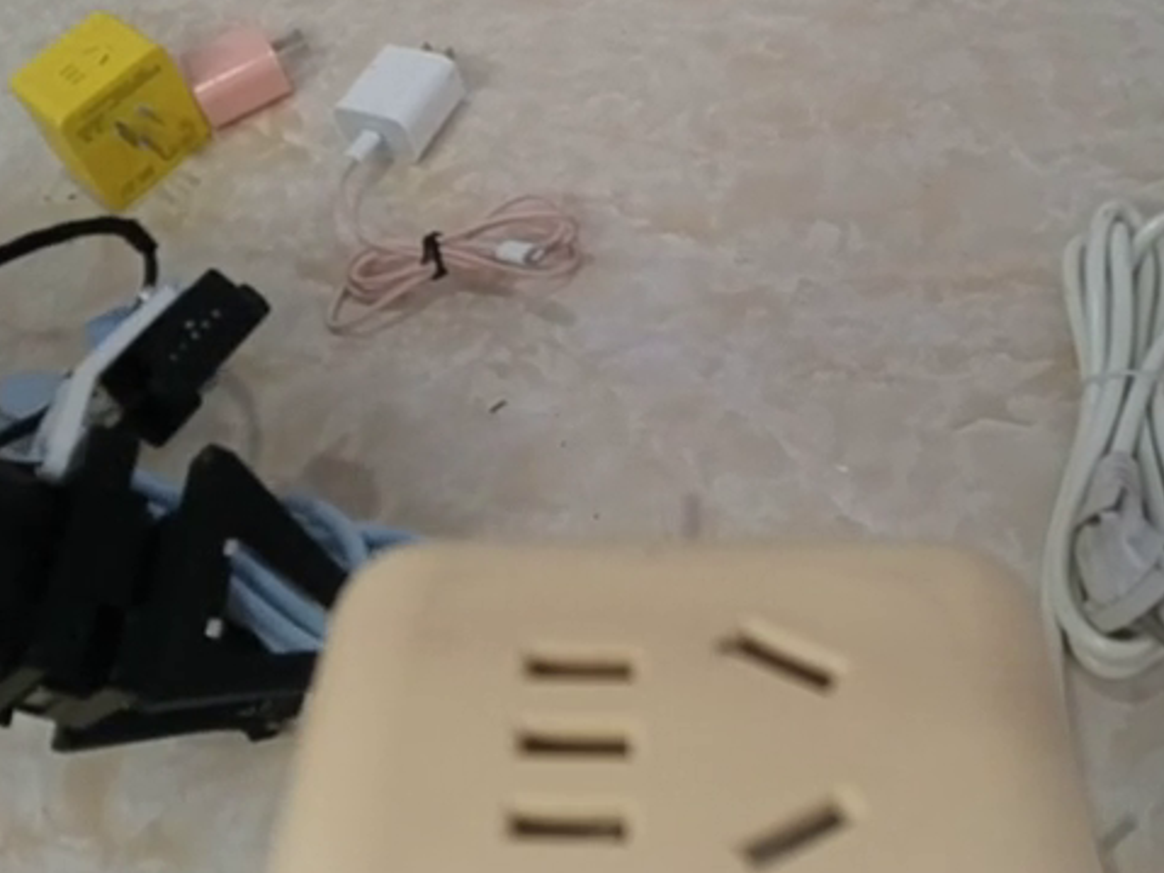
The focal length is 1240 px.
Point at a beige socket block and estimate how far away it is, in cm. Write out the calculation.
Position in the image: (557, 730)
Opposite edges: (304, 731), (1065, 731)
Size in the image = 1065 - 304 = 761 px
Physical size ≈ 5.1 cm
Depth = focal length · physical size / size in the image = 1240 · 5.1 / 761 = 8.3 cm
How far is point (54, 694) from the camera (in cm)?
27.6
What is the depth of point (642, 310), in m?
0.467
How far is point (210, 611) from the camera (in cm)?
29.0
